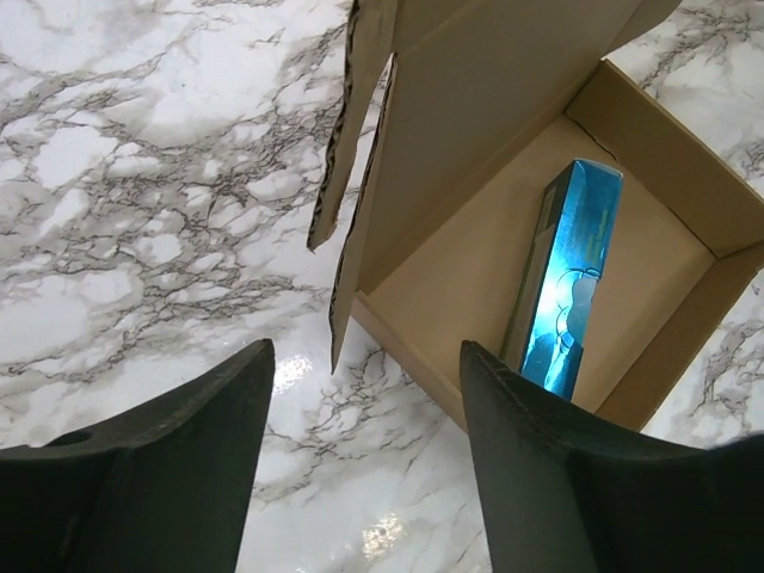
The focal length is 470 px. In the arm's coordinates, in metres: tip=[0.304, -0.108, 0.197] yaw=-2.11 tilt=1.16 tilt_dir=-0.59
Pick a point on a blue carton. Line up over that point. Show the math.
Blue carton: at (579, 205)
Going straight down, the gripper lands at: (344, 391)
Offset right in the picture ≈ 0.157 m
Offset up in the picture ≈ 0.123 m
Picture right, in the arm's axes = (cos(yaw), sin(yaw)) = (cos(-2.11), sin(-2.11)) = (-0.513, -0.858)
Picture up, in the arm's axes = (-sin(yaw), cos(yaw)) = (0.858, -0.513)
Move = offset right * picture right + offset up * picture up = 0.157 * (-0.513, -0.858) + 0.123 * (0.858, -0.513) = (0.025, -0.198) m
Target = tip + move = (0.304, -0.108) + (0.025, -0.198) = (0.329, -0.306) m
Distance to move = sqrt(0.025^2 + (-0.198)^2) = 0.200 m
Lined up before the move (within 0.02 m)? 0.200 >= 0.02, so no
